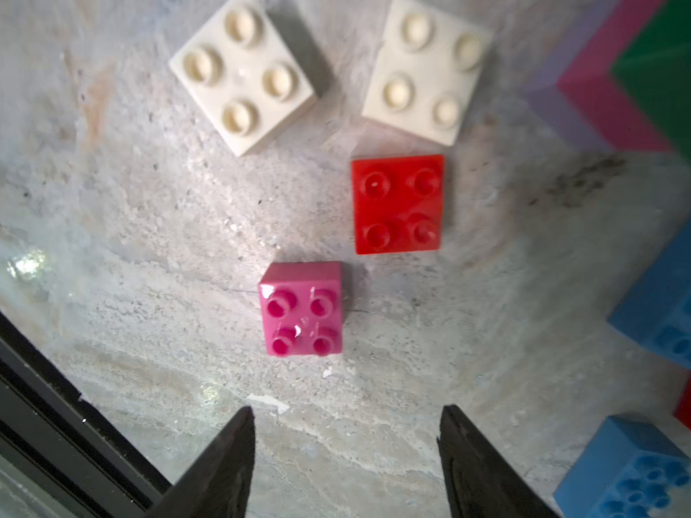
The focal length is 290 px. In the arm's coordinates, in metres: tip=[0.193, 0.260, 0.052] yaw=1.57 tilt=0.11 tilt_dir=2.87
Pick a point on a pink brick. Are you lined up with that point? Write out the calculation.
Pink brick: pixel (302, 309)
Where the gripper would land: (342, 330)
Offset right in the image ~ -0.016 m
Offset up in the image ~ 0.022 m
Image right, in the arm's axes = (cos(yaw), sin(yaw)) = (cos(1.57), sin(1.57)) = (0.001, 1.000)
Image up, in the arm's axes = (-sin(yaw), cos(yaw)) = (-1.000, 0.001)
Move = offset right * image right + offset up * image up = -0.016 * (0.001, 1.000) + 0.022 * (-1.000, 0.001) = (-0.022, -0.016) m
New position = tip + move = (0.193, 0.260) + (-0.022, -0.016) = (0.171, 0.244) m
Length of the move = sqrt((-0.022)**2 + (-0.016)**2) = 0.027 m
Lined up (within 0.02 m)? 0.027 >= 0.02, so no
